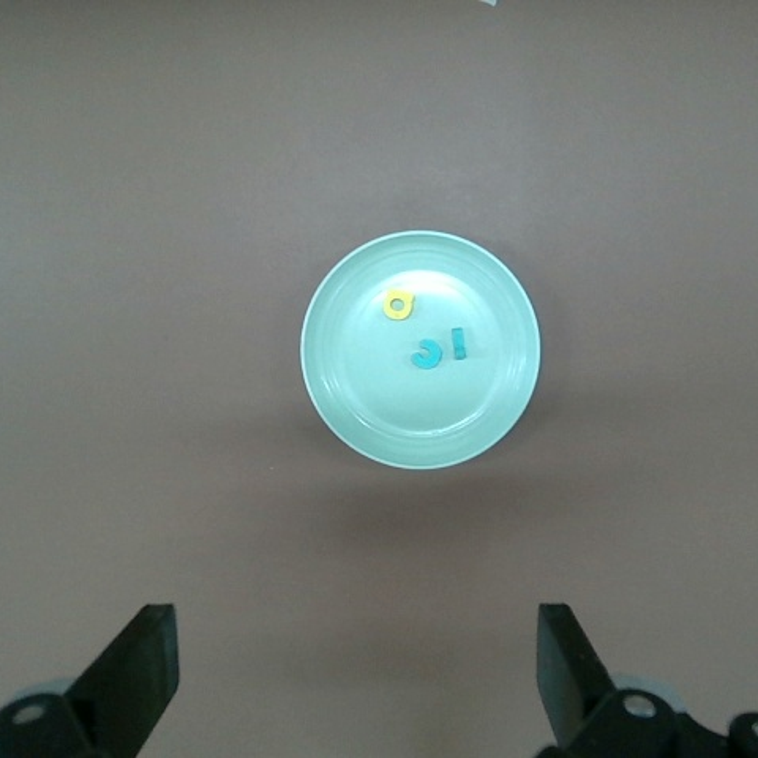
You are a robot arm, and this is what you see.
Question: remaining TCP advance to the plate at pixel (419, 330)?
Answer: 365 mm.

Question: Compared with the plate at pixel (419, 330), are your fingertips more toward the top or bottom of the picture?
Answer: Bottom.

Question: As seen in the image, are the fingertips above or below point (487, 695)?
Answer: Above.

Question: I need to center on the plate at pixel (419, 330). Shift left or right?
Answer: Right.

